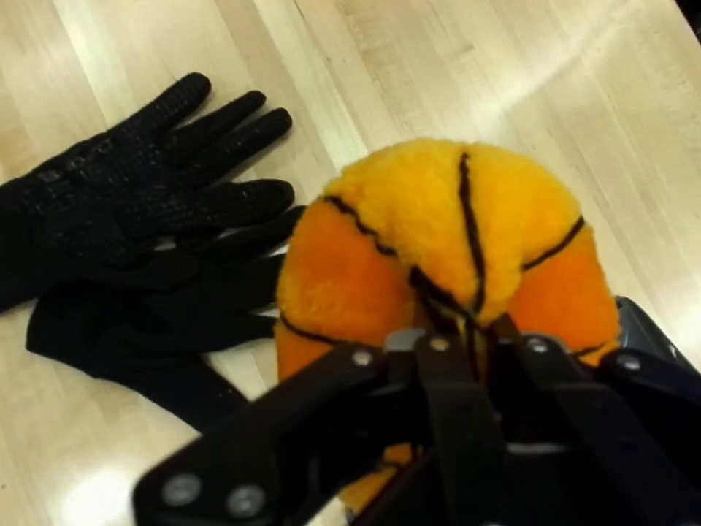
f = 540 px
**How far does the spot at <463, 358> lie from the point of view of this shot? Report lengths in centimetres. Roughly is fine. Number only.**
12

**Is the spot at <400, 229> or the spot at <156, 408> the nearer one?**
spot at <400, 229>

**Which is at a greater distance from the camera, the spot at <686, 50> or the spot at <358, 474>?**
spot at <686, 50>

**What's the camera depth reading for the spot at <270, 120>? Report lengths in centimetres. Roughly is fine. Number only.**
36

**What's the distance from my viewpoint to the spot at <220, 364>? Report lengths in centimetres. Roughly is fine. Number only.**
36

